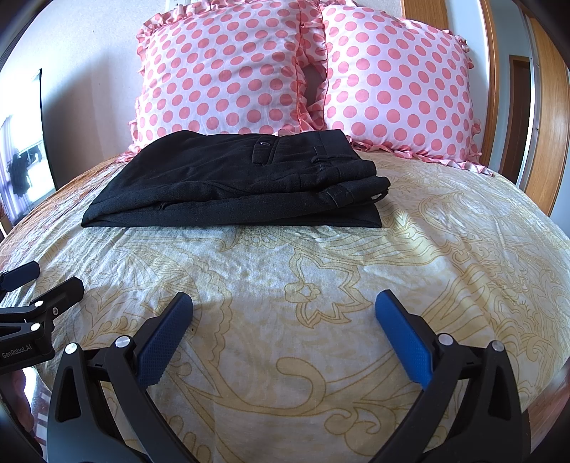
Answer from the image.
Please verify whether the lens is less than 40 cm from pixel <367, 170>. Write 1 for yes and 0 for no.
1
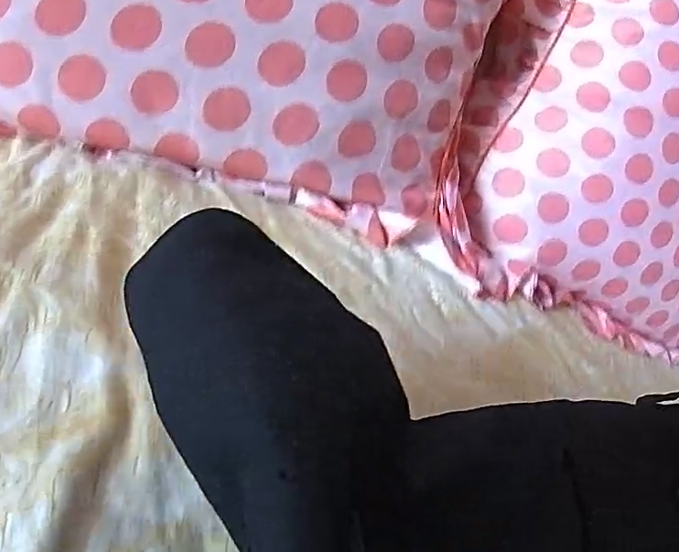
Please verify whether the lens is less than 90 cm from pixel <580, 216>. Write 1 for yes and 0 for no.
1
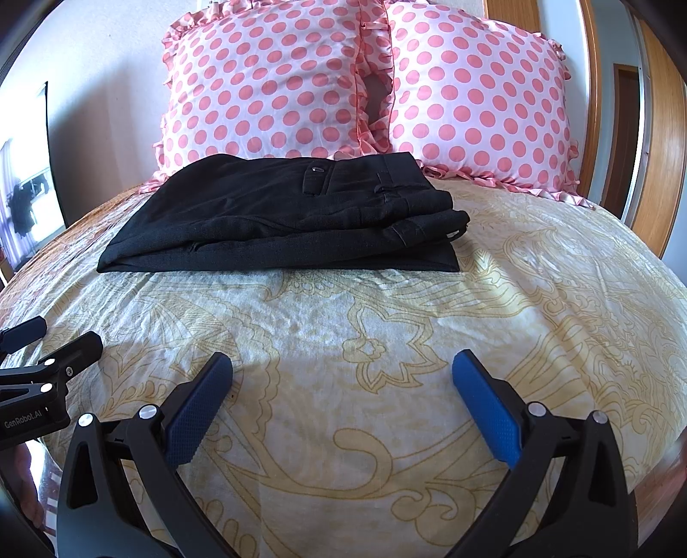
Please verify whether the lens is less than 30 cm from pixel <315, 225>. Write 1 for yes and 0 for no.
1
